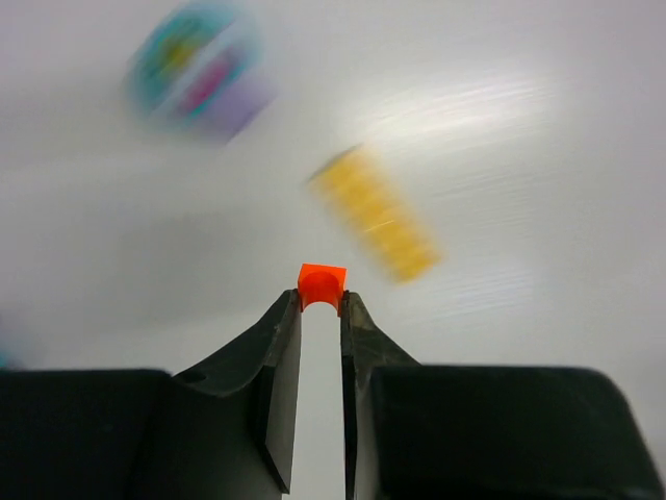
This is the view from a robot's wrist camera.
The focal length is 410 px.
Does the width of the flat yellow lego seen at (377,213) exceed 26 mm?
Answer: Yep
Along the camera's depth axis, is the flat yellow lego seen at (377,213) closer or farther than the tiny orange lego seen at (321,284)?
Answer: farther
